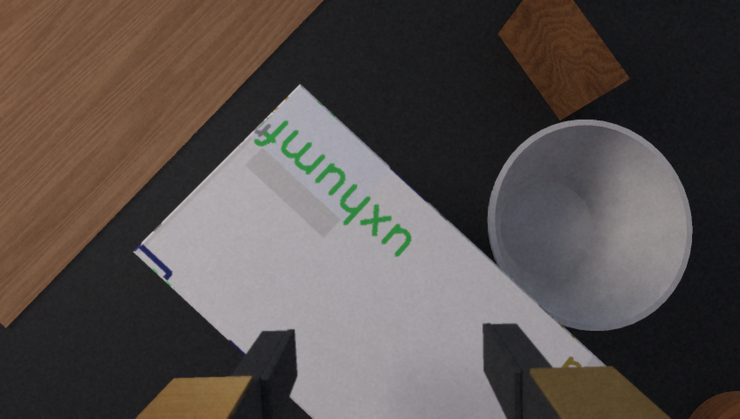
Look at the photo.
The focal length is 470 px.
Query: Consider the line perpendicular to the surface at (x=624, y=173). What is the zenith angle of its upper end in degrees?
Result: 67 deg
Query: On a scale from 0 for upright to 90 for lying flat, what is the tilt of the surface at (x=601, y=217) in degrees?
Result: 28 deg
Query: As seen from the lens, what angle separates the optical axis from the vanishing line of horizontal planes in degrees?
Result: 83 deg
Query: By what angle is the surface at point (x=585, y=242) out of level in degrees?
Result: 0 deg
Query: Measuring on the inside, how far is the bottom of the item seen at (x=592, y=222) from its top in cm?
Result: 5.4cm
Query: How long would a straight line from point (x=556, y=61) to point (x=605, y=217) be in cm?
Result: 10.7cm
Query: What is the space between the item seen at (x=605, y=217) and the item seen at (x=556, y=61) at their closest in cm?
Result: 2.0cm
